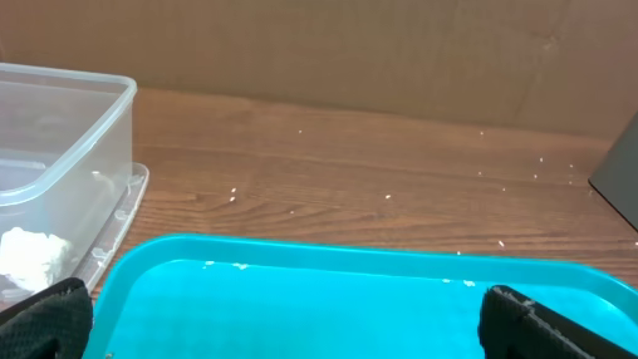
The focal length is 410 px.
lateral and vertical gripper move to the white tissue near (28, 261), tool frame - 159mm to the left and 96mm down.
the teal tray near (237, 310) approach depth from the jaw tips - 138mm.
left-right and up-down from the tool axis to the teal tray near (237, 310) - 35mm to the left and 150mm down.
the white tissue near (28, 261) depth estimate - 249mm.
